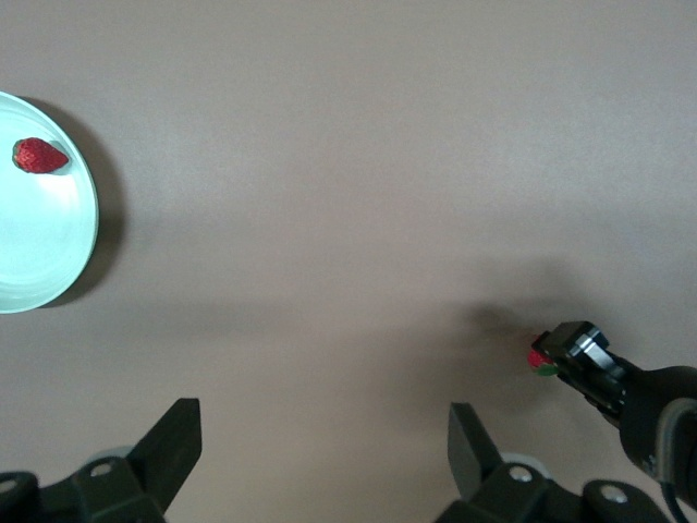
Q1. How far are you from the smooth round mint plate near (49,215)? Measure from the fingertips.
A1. 369 mm

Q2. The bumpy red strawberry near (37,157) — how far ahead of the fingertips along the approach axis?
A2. 207 mm

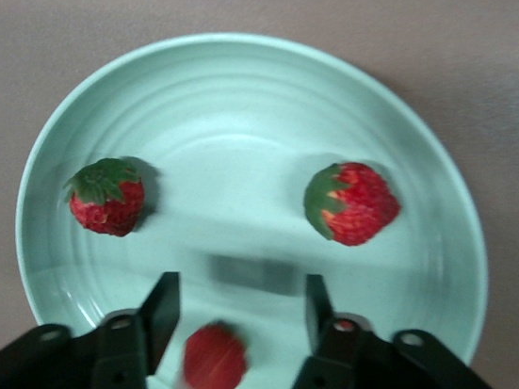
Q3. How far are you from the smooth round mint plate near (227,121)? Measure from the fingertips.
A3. 82 mm

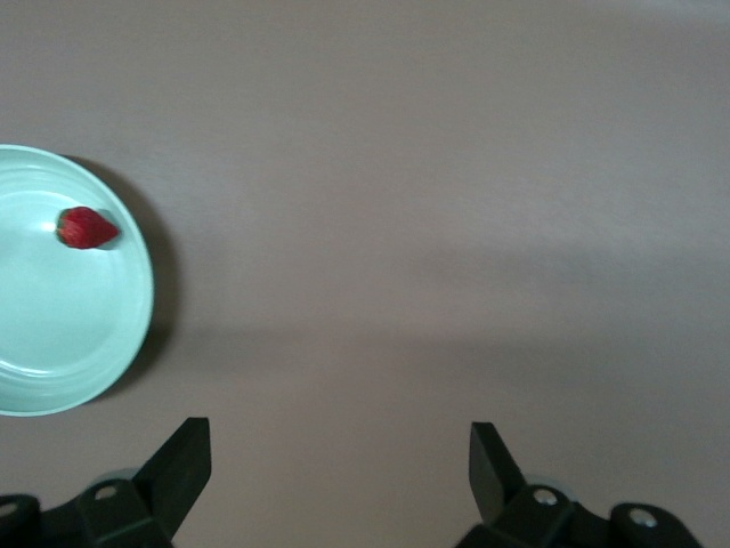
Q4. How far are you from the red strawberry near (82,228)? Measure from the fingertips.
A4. 261 mm

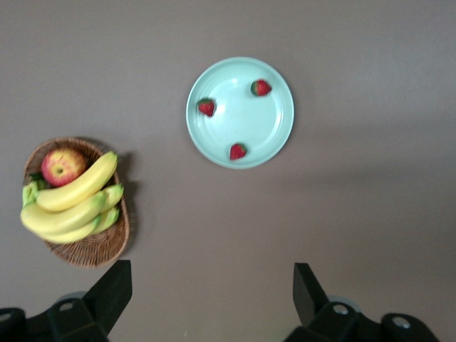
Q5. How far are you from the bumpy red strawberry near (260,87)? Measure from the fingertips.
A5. 395 mm

